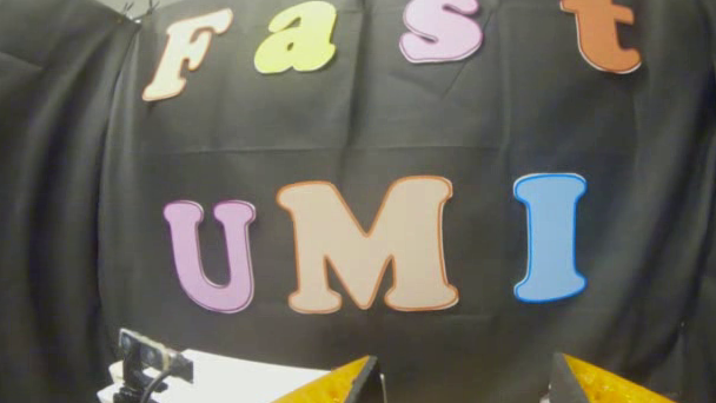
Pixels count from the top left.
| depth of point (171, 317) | 33.7 inches |
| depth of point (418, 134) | 30.0 inches |
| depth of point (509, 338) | 27.7 inches |
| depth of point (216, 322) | 32.7 inches |
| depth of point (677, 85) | 23.7 inches |
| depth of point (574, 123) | 27.0 inches |
